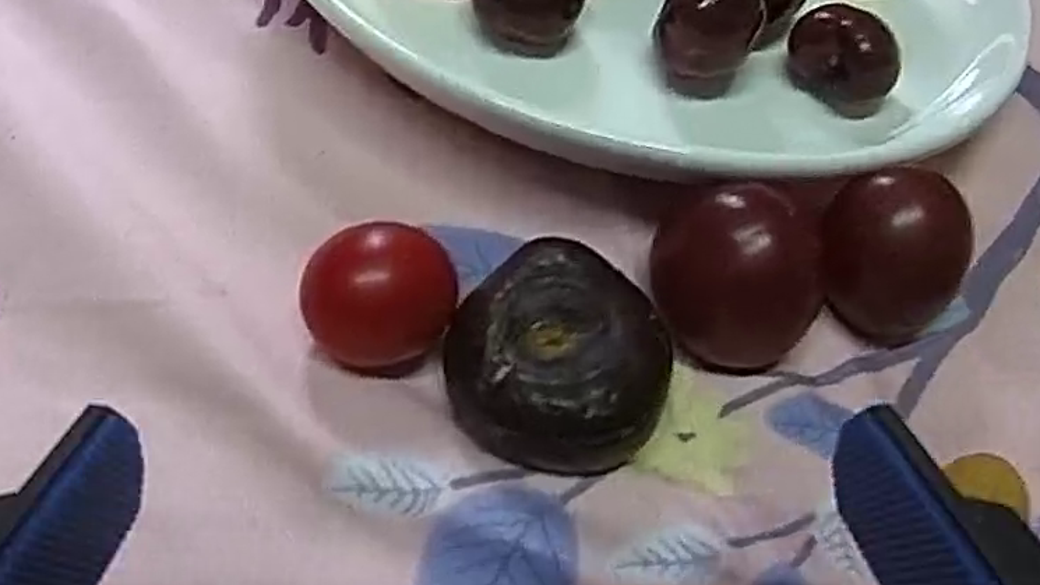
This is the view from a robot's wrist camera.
**With pixel x increasing to the right, is the white plate seen at (975, 119)'s x-coordinate minus the image centre's x positive or negative?**
Positive.

**Should a rope on the white plate seen at (975, 119) be pulled leftwards to centre it in the frame?**
Yes.

**If the dark wrinkled fruit seen at (557, 353) stays put and the small red tomato seen at (379, 293) is nudged sideways toward it, is the small red tomato seen at (379, 293) nudged right or left?**
Right.

**Which one, the small red tomato seen at (379, 293) or the dark wrinkled fruit seen at (557, 353), is not the rightmost of the two?**
The small red tomato.

